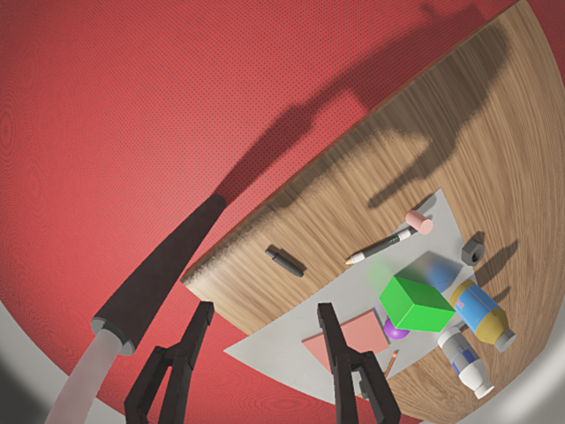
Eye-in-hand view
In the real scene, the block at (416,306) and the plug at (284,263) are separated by 5.7 inches, point to point.
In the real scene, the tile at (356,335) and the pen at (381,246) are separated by 5.4 inches, point to point.
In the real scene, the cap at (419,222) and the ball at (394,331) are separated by 5.7 inches, point to point.
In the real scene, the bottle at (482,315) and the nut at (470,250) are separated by 3.6 inches, point to point.
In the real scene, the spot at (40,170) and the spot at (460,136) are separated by 75.6 inches, point to point.
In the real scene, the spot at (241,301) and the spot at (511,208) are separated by 16.0 inches, point to point.
